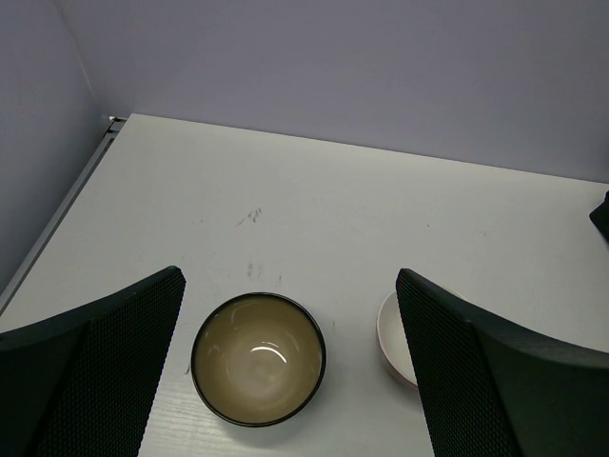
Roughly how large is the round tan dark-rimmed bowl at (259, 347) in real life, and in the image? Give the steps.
Physical span ≈ 12.2 cm
Edge pixels: (210, 408), (306, 311)
Apparent span = sqrt((306 - 210)^2 + (408 - 311)^2) = 136 px
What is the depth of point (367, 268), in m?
0.482
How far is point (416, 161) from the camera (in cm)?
60.2
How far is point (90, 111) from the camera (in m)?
0.603
